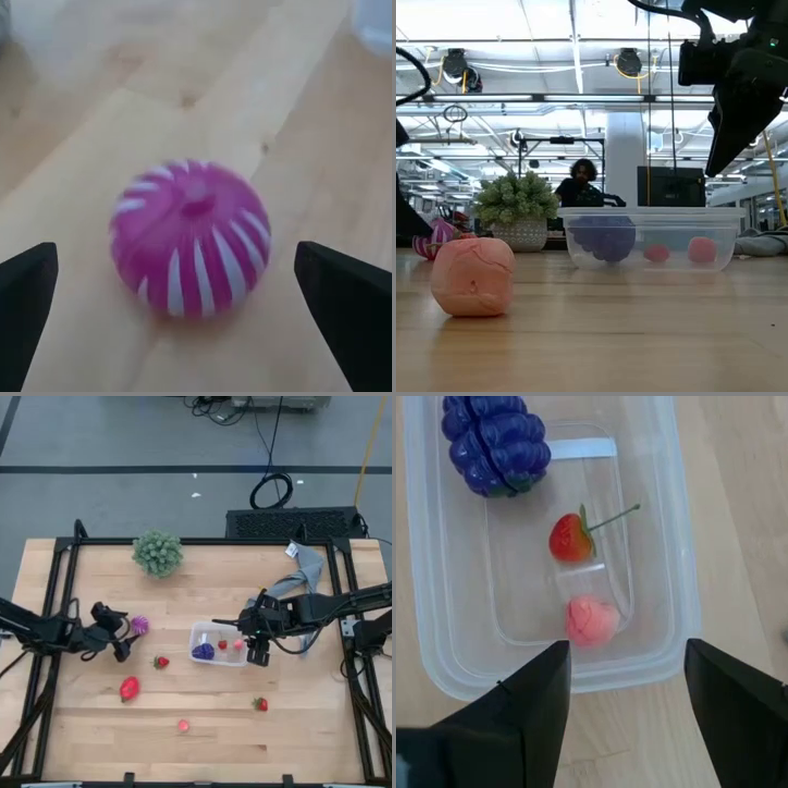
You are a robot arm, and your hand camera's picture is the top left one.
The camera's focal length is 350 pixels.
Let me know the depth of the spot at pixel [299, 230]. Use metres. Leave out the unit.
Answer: 0.153
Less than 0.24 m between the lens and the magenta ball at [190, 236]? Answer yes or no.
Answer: Yes
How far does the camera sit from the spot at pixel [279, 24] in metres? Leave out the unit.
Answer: 0.249
